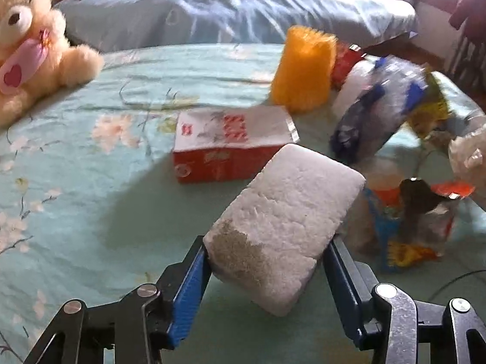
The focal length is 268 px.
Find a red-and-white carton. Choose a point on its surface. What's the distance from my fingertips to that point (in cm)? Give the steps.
Where the fingertips would meet: at (265, 242), depth ≈ 13.1 cm
Red-and-white carton: at (231, 144), depth ≈ 17.6 cm
Forward = object depth - fingertip depth = 17.6 - 13.1 = 4.5 cm
Right of the fingertips ≈ -2.2 cm
Down from the fingertips ≈ -5.4 cm
Distance = √(forward² + right² + down²) = √(4.5² + (-2.2)² + (-5.4)²) = 7.4 cm
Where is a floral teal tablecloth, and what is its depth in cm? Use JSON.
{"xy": [76, 192], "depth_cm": 17.0}
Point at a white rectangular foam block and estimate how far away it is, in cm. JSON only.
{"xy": [286, 218], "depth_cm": 11.4}
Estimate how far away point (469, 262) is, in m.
0.14
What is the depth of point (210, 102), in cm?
26.4
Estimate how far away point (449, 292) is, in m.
0.13
